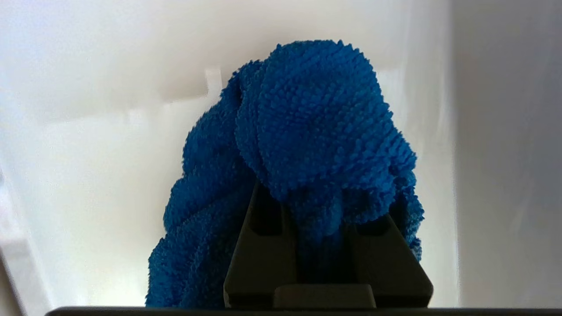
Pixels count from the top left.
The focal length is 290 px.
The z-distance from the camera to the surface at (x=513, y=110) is 19.4 centimeters.
